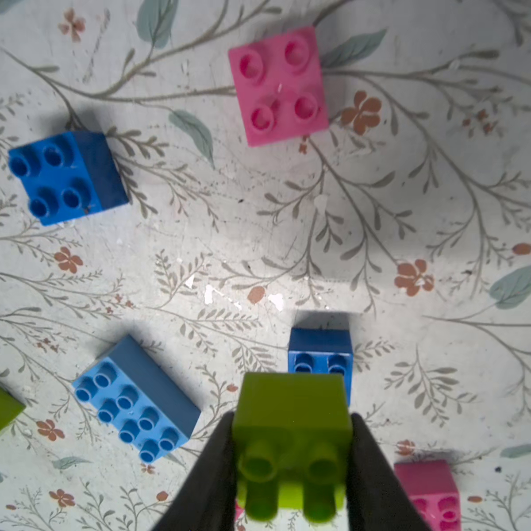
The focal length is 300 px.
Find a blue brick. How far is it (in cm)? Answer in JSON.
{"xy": [141, 402], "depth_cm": 16.2}
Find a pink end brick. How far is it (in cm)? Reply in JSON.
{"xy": [274, 65], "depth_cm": 10.5}
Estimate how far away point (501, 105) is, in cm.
12.1
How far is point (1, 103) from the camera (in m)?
0.136
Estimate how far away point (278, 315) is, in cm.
15.9
